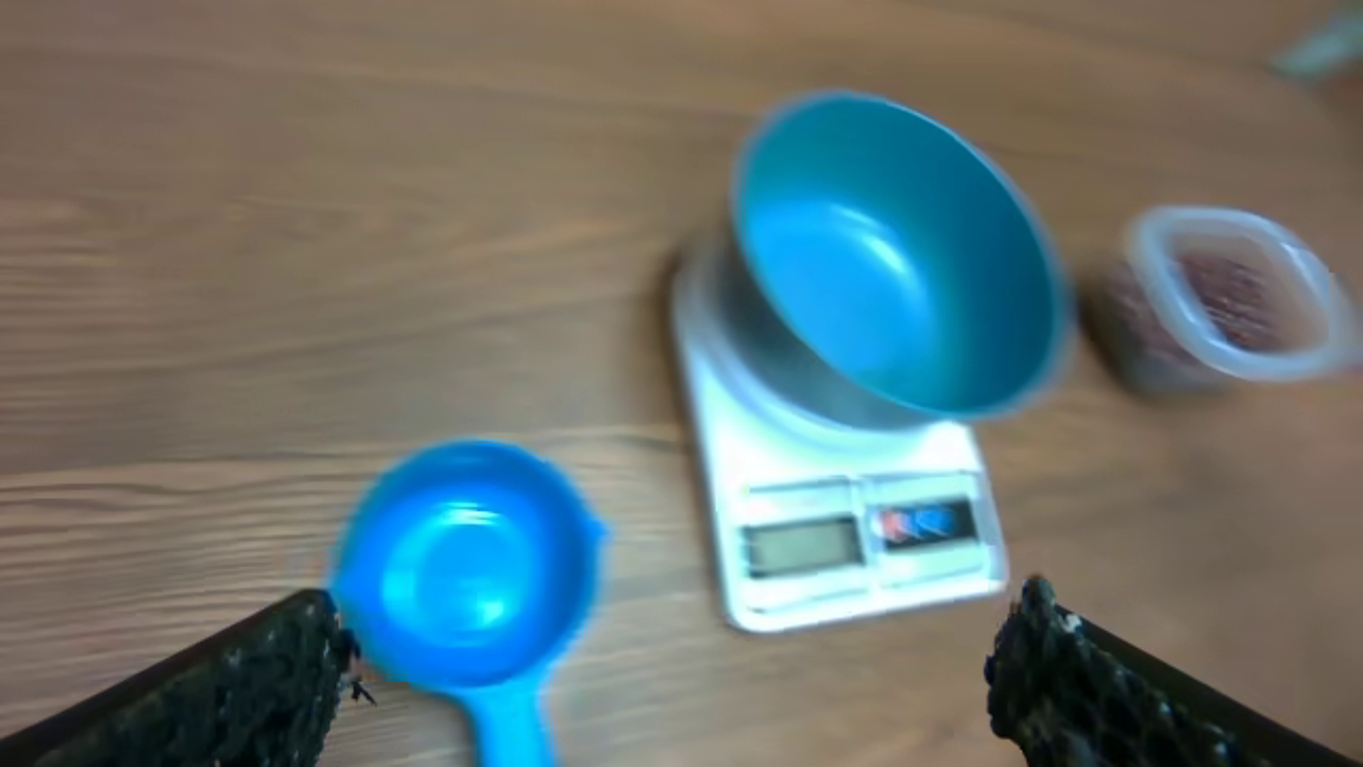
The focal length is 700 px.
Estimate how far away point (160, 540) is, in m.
0.25
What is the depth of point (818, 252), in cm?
36.5
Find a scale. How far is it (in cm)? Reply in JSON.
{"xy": [855, 531], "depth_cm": 33.1}
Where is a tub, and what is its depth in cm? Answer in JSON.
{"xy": [1225, 299], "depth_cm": 47.0}
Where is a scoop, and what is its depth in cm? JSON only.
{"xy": [463, 576], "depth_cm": 27.5}
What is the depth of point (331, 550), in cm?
26.9
